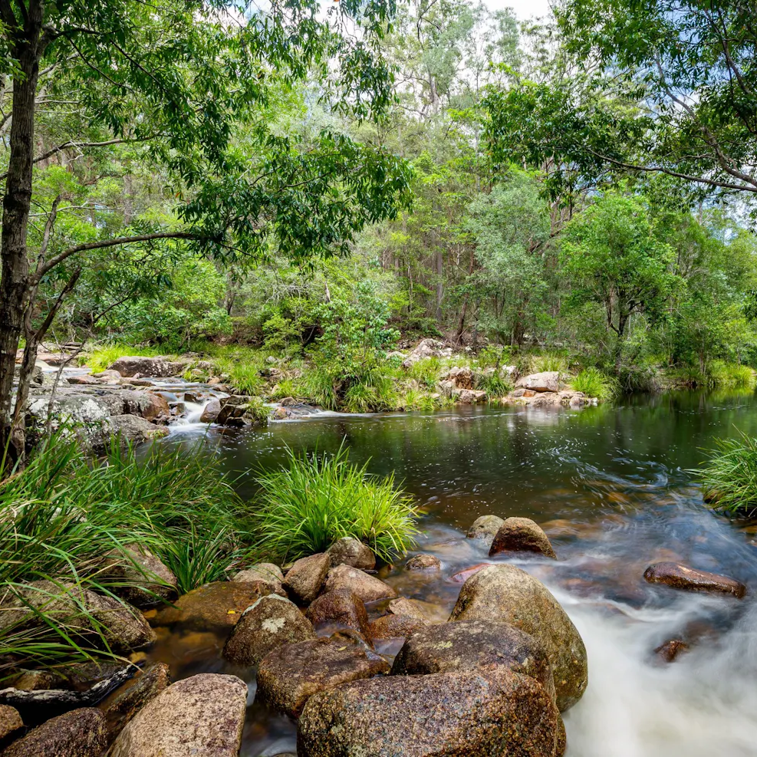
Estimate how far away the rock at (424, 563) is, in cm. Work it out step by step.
Endpoints: (405, 563), (440, 560)
True size ≈ 37.2 cm
Size in pixels = √((440 − 405)² + (563 − 560)²) = 35 px
Focal length ≈ 450 px
Distance = focal length × true size ÷ size in pixels = 450 × 37.2 ÷ 35 = 478.3 cm
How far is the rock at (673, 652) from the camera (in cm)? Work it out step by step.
Endpoints: (660, 658), (682, 640)
True size ≈ 22.8 cm
Size in pixels = √((682 − 660)² + (658 − 640)²) = 28 px
Distance = focal length × true size ÷ size in pixels = 450 × 22.8 ÷ 28 = 366.4 cm
